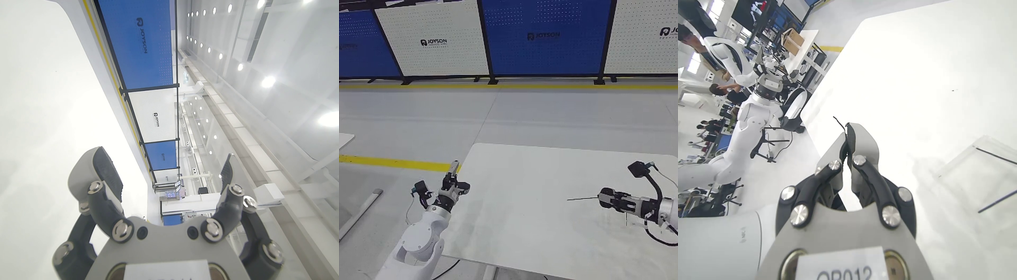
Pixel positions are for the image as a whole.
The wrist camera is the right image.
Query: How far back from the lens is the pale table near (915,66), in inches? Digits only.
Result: 12.2
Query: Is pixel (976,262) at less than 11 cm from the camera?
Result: No.
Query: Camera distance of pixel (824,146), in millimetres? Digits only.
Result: 439
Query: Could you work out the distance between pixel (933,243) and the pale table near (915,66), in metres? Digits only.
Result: 0.373
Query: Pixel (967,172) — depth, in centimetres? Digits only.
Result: 19.2
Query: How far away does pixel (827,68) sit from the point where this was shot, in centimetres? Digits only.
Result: 225.1
